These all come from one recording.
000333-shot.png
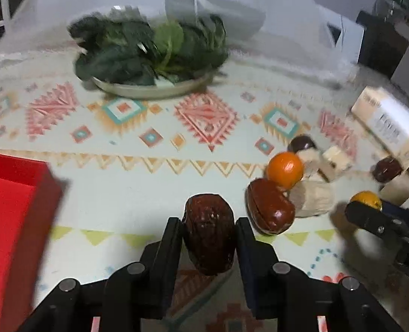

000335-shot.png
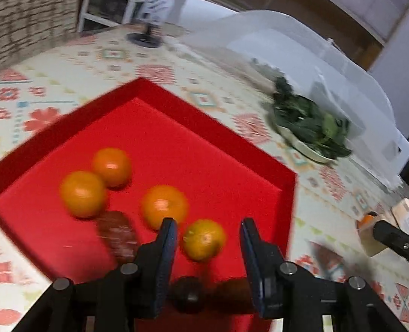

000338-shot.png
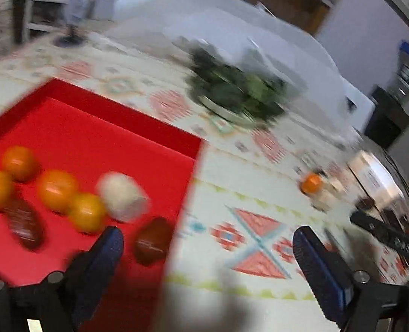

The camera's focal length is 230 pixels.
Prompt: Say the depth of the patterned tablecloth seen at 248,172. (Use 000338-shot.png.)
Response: 319 mm

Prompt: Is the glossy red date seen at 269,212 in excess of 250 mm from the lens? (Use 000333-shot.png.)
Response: No

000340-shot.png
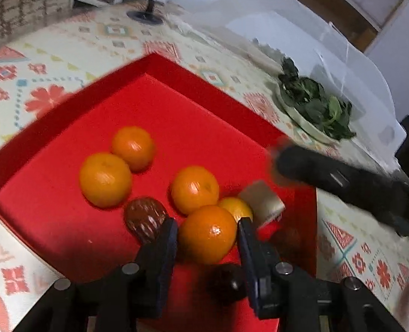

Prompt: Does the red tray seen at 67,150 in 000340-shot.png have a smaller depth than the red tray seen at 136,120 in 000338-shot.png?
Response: Yes

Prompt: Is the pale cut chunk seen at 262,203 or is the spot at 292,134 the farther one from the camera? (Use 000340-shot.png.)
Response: The spot at 292,134

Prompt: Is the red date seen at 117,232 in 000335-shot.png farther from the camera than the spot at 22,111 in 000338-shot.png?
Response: No

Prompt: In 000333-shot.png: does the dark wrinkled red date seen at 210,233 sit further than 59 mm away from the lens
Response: Yes

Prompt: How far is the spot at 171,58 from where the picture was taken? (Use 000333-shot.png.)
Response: 240 mm

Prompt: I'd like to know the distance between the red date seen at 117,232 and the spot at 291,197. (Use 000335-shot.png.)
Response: 184 mm

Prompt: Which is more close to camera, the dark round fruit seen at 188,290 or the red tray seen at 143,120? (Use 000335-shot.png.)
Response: The dark round fruit

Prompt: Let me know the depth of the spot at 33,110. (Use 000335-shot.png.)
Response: 203 mm

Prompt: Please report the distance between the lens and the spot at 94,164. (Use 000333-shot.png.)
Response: 181 mm

